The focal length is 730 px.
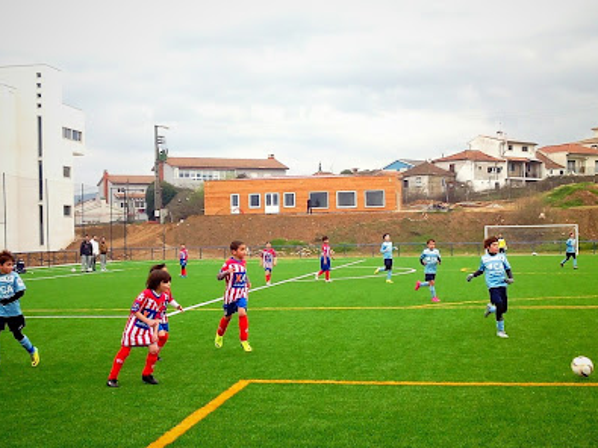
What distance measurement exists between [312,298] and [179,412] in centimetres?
1075

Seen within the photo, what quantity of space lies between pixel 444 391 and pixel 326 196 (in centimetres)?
4530

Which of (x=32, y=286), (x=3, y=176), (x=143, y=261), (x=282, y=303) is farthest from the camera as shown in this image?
(x=143, y=261)

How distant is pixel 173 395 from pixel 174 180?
6433 cm

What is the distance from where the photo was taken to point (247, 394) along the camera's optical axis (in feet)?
23.1

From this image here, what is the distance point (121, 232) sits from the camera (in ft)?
149

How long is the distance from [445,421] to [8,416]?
146 inches

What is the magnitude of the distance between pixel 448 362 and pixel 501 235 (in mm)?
39810

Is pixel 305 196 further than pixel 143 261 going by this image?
Yes

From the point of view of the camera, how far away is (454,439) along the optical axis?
523 cm

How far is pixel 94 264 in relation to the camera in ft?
104

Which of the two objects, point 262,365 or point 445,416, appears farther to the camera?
point 262,365

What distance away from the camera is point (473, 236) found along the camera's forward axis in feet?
157

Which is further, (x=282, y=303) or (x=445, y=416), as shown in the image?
(x=282, y=303)

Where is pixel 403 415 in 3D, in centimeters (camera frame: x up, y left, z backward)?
(-160, -87, -605)

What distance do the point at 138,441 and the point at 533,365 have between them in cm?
480

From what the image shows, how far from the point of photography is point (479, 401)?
21.1 feet

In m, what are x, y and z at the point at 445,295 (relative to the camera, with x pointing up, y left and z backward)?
(-1.74, -3.55, -17.59)

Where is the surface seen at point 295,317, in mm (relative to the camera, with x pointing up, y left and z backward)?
(-1713, 52, -13464)

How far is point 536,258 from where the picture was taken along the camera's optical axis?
3674 centimetres

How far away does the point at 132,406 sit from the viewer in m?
6.71

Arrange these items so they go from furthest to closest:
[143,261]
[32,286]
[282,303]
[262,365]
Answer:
[143,261], [32,286], [282,303], [262,365]

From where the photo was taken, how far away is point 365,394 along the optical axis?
691 cm
